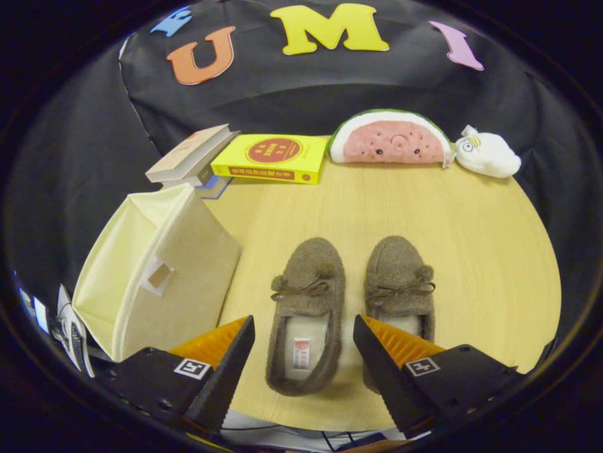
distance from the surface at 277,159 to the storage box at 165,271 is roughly 36 centimeters
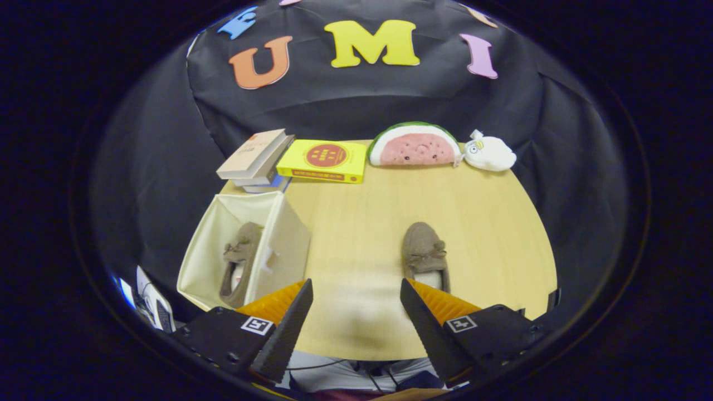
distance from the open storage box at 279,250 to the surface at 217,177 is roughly 93 centimeters
